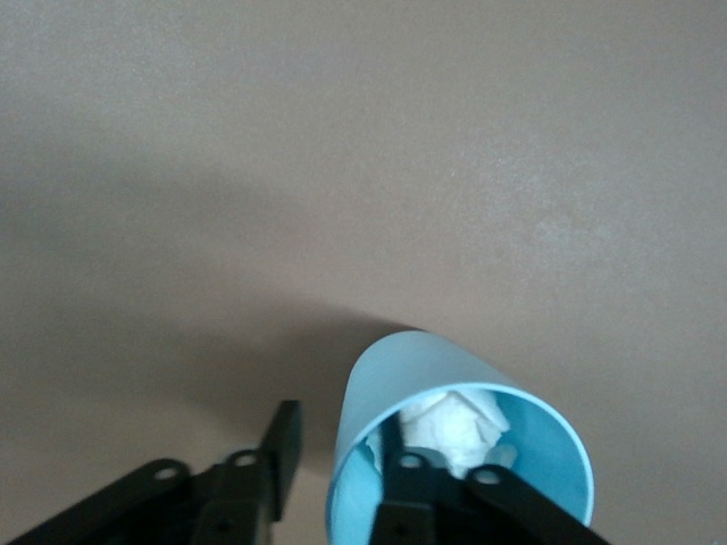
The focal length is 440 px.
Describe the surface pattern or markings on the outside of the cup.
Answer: plain, with no visible pattern
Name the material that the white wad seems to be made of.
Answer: tissue or thin paper
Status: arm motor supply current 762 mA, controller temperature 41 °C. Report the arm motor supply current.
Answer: 762 mA
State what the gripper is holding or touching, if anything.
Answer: The gripper seems to have one finger inside the blue cup and the other outside it, but it isn't clear whether it is touching the cup.
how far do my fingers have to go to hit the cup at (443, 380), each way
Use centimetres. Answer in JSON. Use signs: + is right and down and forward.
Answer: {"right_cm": 3.3, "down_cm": -3.5, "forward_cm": -3.1}
